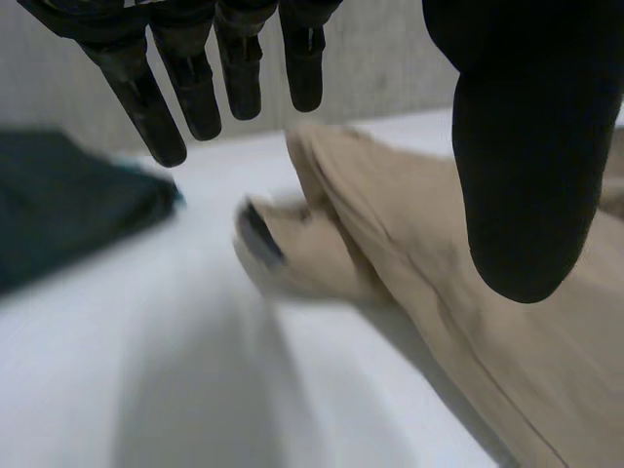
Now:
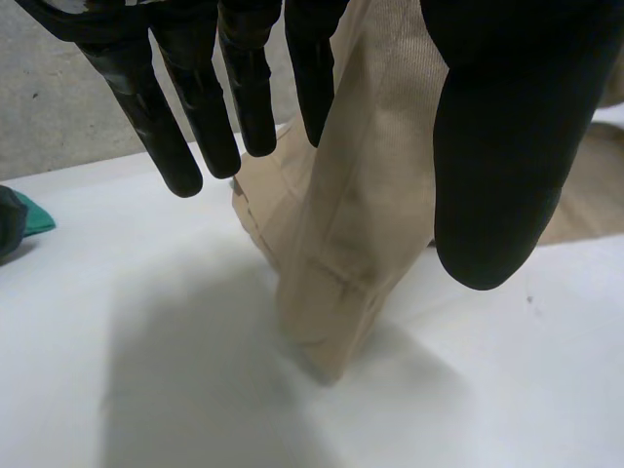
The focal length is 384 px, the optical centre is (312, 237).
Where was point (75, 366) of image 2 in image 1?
[227, 291]
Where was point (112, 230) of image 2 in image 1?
[225, 209]
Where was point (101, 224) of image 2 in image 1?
[216, 204]
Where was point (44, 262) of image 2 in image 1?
[186, 228]
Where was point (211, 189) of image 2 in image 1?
[291, 184]
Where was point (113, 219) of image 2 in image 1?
[224, 201]
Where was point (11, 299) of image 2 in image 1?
[175, 249]
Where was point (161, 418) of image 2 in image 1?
[279, 321]
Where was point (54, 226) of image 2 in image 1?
[184, 201]
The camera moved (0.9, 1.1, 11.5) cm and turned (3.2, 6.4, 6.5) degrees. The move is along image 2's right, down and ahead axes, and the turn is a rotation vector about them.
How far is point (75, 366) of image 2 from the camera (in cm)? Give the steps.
Match in image 1: (227, 291)
Lens distortion: small
Corrected for the turn = (227, 291) rotated by (-3.2, -6.4, -6.5) degrees = (188, 327)
Disparity in x = 188 - 75 = 113 px
Pixels from centre = 188 - 312 = -124 px
Depth = (focal length * move right - pixels from centre * move ahead) / disparity = (384 * 0.9 - (-124) * 11.5) / 113 = (345.6 - (-1426)) / 113 = 1771.6 / 113 = 15.7 cm
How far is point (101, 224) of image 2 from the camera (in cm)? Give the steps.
Match in image 1: (216, 204)
Lens distortion: small
Corrected for the turn = (216, 204) rotated by (-3.2, -6.4, -6.5) degrees = (167, 239)
Disparity in x = 167 - 101 = 66 px
Pixels from centre = 167 - 312 = -145 px
Depth = (focal length * move right - pixels from centre * move ahead) / disparity = (384 * 0.9 - (-145) * 11.5) / 66 = (345.6 - (-1667.5)) / 66 = 2013.1 / 66 = 30.5 cm
